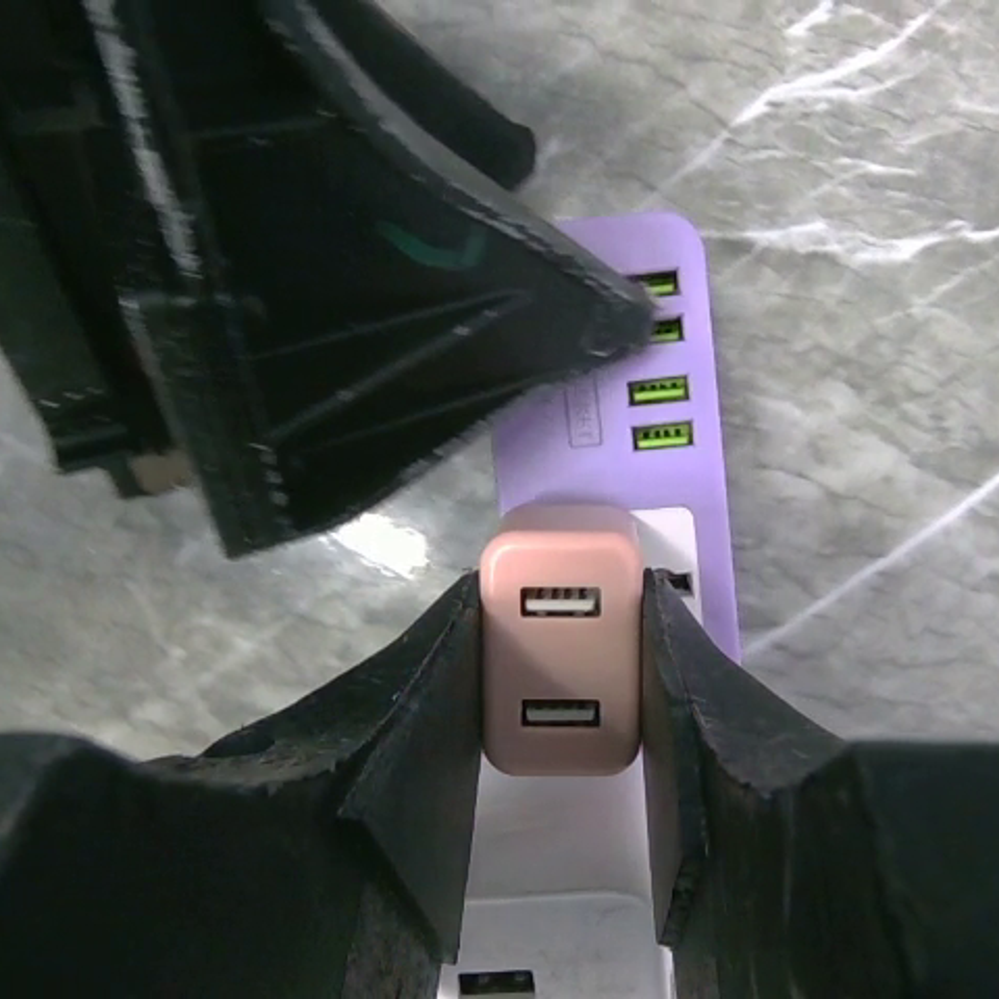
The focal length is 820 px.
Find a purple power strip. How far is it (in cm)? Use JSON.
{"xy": [565, 448], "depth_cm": 17.5}
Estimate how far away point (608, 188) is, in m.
0.197
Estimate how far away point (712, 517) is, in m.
0.178
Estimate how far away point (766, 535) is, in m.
0.203
